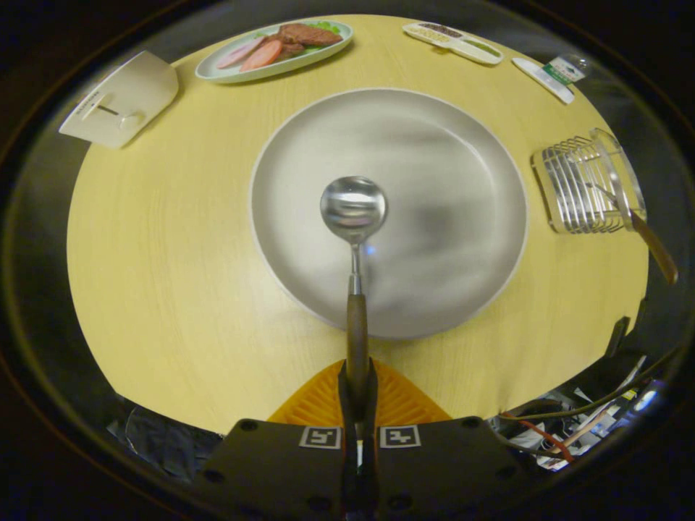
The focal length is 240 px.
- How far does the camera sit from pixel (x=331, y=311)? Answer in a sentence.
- In this image, the depth of pixel (x=331, y=311) is roughly 16.3 cm.
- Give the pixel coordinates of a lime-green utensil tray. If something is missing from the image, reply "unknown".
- unknown
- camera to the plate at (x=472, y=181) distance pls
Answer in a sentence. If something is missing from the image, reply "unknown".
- Looking through the camera, the plate at (x=472, y=181) is about 17.7 cm away.
